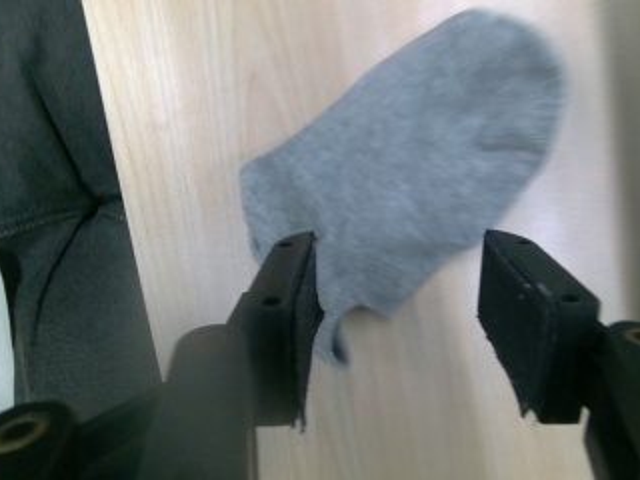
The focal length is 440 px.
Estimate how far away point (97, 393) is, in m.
0.29
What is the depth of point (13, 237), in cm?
29.4
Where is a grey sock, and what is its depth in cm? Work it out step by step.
Location: (419, 171)
Edges: (340, 98), (473, 245)
Span in the image = √((473 − 340)² + (245 − 98)²) = 198 px
Physical span ≈ 7.8 cm
Depth = focal length × physical span / span in the image = 440 × 7.8 / 198 = 17.3 cm
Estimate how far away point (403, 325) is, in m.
0.18
